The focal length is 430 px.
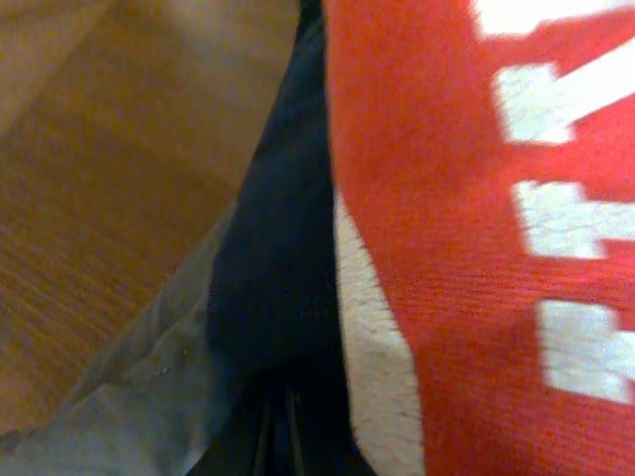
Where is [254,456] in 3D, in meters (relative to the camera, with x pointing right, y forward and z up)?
(-0.009, 0.061, -0.032)

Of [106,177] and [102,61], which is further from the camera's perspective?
[102,61]

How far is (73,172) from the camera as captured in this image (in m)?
0.22

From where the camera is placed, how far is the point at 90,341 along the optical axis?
185 mm

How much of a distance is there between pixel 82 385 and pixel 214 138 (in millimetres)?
131

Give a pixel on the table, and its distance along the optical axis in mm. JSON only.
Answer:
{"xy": [17, 198], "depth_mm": 220}

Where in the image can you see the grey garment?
(125,396)

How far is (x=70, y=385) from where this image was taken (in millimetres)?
179

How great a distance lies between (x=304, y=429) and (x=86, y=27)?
29.1 centimetres

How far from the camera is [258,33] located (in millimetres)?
239

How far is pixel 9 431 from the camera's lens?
175mm

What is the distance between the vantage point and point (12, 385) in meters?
0.18

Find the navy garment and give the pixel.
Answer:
(271, 265)

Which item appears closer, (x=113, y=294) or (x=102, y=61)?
(x=113, y=294)

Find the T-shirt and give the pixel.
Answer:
[441,198]

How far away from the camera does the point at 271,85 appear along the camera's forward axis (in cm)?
22.4

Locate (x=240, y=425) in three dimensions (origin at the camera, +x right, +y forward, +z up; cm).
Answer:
(-1.2, 6.7, -3.0)

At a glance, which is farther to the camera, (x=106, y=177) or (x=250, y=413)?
(x=106, y=177)

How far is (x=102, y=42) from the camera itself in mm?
254

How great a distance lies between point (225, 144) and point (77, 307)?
0.346 feet

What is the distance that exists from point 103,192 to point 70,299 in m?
0.06
